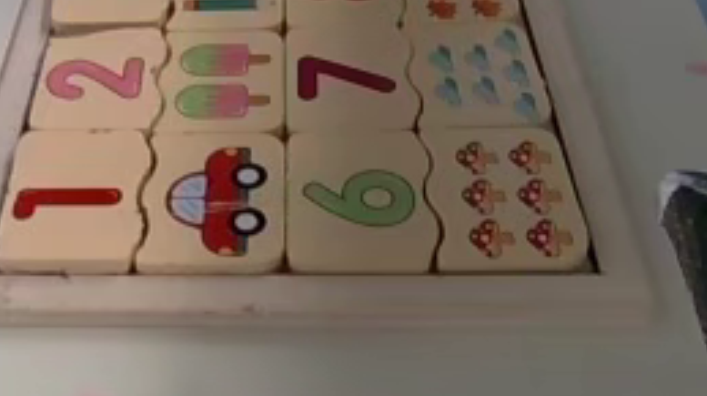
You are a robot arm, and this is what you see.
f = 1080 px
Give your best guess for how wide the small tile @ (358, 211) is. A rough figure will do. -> 27 mm
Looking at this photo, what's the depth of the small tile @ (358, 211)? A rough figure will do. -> 209 mm
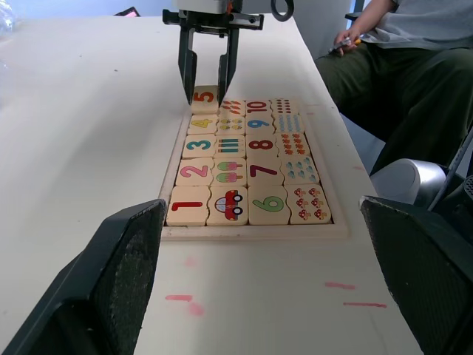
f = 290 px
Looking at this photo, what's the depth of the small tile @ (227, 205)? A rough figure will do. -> 209 mm
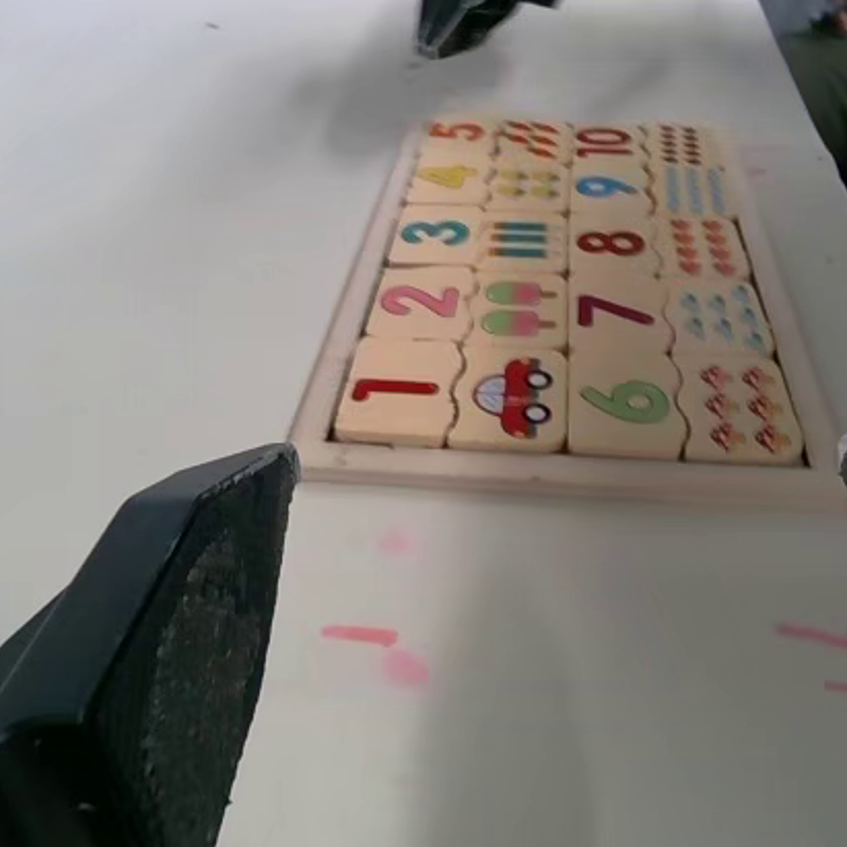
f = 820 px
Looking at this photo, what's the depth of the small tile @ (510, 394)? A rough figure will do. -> 208 mm
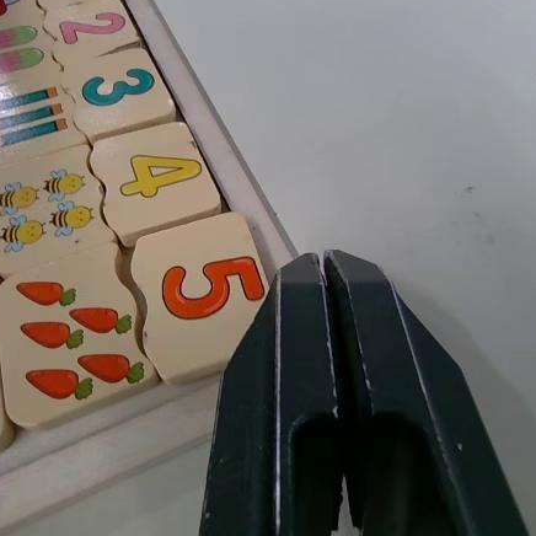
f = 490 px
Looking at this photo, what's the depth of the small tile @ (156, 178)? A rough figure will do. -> 125 mm
